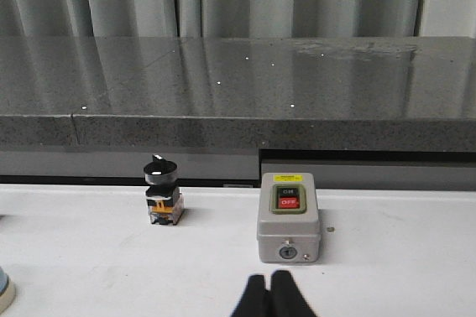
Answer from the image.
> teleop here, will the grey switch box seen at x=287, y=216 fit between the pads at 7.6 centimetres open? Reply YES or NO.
YES.
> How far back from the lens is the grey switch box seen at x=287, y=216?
Roughly 379 millimetres.
